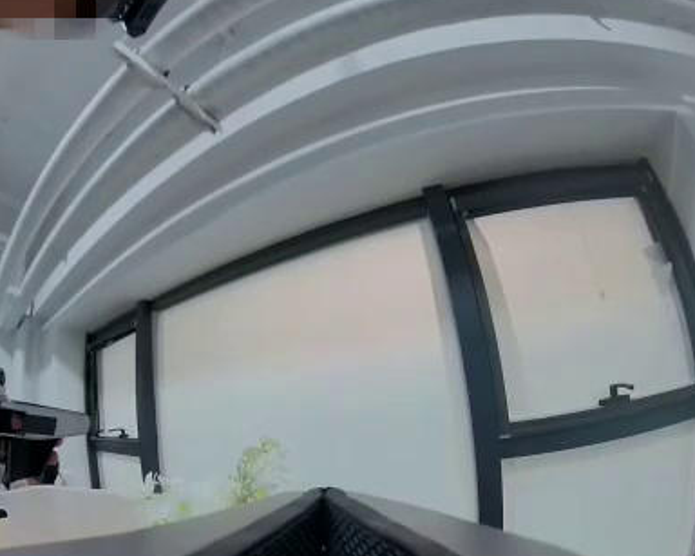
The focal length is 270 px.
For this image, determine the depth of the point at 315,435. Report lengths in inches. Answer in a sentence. The camera sees the point at 315,435 at a depth of 34.8 inches.
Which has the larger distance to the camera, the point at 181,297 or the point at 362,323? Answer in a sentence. Given the point at 181,297 and the point at 362,323, the farther one from the lens is the point at 181,297.
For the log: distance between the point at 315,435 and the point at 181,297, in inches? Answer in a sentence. The distance separating the point at 315,435 and the point at 181,297 is roughly 40.2 inches.
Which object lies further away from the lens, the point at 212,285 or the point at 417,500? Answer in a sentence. In this photo, of the point at 212,285 and the point at 417,500, the more distant one is the point at 212,285.
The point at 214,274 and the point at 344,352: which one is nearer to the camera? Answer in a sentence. Looking at the point at 214,274 and the point at 344,352, the camera sits closer to the point at 344,352.
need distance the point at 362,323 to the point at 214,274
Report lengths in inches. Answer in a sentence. The Euclidean distance from the point at 362,323 to the point at 214,274 measures 30.6 inches.
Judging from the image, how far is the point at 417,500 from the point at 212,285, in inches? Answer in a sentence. The distance separating the point at 417,500 and the point at 212,285 is roughly 50.7 inches.
